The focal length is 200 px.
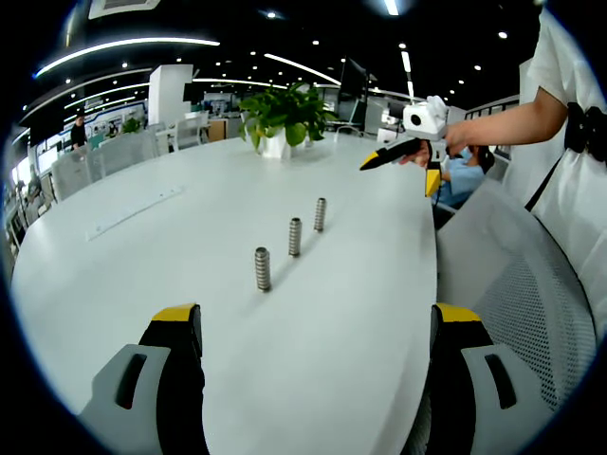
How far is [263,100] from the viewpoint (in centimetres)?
63.4

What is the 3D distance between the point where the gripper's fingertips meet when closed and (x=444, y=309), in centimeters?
7.6

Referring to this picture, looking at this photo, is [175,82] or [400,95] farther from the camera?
[400,95]

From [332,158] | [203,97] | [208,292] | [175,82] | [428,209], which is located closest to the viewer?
[208,292]

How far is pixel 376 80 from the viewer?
457.1 cm

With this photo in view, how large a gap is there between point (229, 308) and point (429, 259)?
0.309 metres

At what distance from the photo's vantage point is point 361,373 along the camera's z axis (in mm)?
142

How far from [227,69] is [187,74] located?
1.287 meters

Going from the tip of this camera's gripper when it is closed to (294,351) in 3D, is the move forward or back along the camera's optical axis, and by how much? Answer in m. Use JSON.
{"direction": "forward", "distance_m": 0.045}

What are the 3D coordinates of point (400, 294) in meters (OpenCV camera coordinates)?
(0.115, 0.094, 0.229)

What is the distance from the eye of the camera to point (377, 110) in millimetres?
4964

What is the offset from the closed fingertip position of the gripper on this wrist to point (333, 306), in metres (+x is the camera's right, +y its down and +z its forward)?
(0.021, 0.037, 0.095)

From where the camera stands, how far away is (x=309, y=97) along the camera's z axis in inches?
24.69

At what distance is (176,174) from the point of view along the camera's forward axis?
0.535m

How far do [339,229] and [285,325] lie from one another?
0.203m

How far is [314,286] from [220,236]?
0.564ft

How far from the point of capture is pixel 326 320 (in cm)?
19.4

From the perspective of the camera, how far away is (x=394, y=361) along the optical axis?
0.494 feet

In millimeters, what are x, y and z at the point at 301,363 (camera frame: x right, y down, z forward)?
(-9, 129, 150)

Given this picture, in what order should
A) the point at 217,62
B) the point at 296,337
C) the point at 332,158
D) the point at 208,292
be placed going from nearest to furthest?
the point at 296,337 → the point at 208,292 → the point at 332,158 → the point at 217,62

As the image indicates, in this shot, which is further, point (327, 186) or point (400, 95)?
point (400, 95)

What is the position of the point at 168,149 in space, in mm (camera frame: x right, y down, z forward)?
(-1990, -1007, 2140)

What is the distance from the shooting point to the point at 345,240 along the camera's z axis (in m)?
0.323

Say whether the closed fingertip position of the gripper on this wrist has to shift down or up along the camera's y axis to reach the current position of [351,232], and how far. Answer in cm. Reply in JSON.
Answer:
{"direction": "up", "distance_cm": 3.9}

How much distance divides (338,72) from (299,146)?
5.540 m

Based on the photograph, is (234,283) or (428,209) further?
(428,209)

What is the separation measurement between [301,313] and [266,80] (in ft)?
22.925
